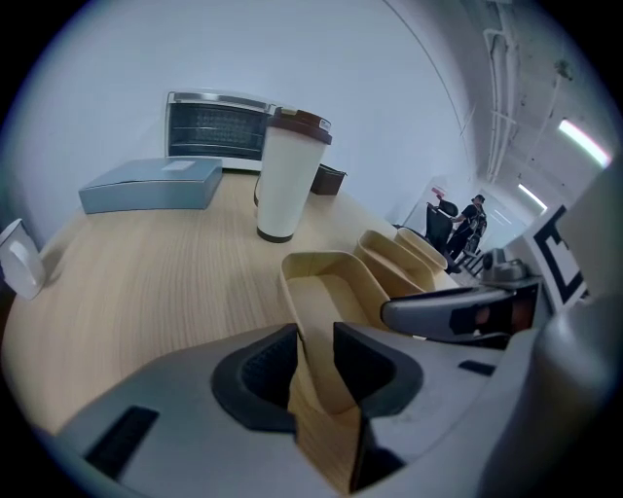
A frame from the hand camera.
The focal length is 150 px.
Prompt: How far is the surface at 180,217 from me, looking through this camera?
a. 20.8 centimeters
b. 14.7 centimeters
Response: a

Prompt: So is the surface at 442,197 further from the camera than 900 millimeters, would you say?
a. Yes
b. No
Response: a

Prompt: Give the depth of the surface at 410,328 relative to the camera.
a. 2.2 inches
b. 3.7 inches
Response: b

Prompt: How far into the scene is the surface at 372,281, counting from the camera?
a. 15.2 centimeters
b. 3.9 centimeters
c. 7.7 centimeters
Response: a

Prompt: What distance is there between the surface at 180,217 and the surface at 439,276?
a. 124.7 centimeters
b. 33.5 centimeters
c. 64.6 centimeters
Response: c

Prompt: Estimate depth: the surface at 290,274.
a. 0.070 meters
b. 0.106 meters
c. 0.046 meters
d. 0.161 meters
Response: d

